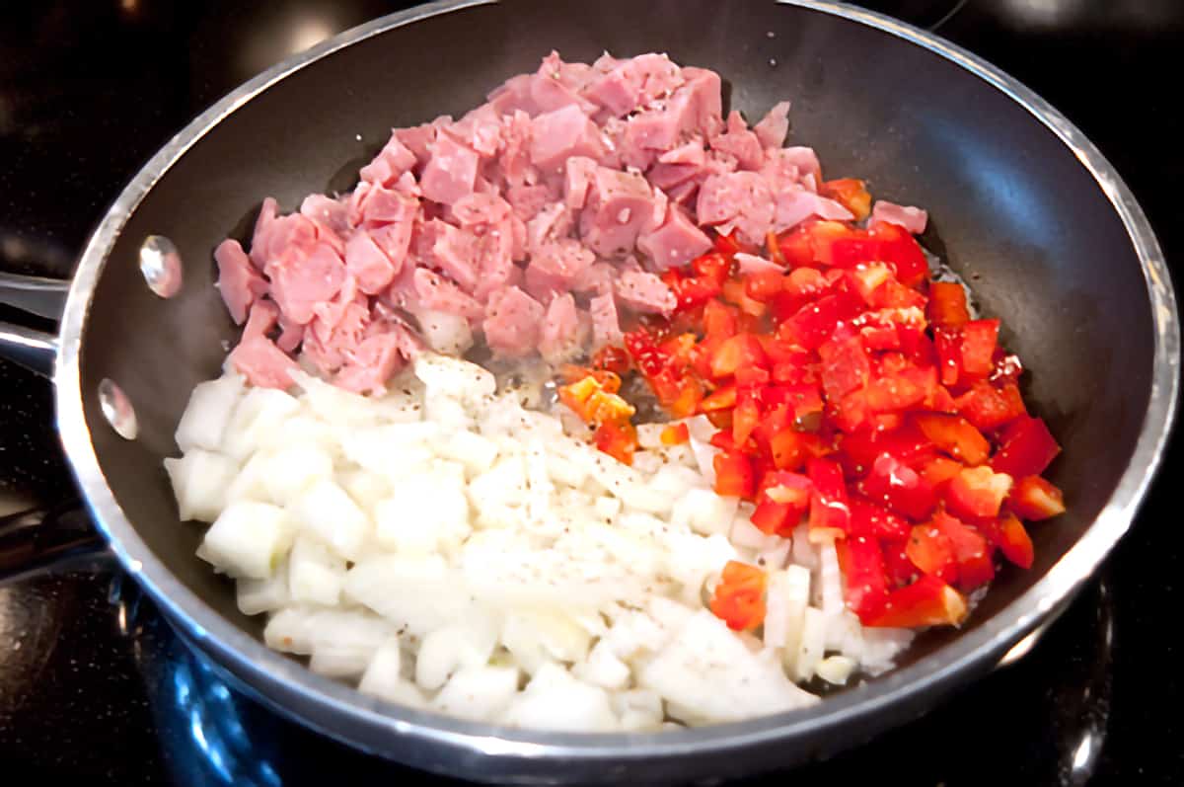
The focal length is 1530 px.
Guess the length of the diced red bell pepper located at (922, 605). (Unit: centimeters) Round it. 2 cm
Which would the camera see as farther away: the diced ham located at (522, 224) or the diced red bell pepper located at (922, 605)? the diced ham
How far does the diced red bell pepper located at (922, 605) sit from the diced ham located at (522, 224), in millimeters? 146 mm
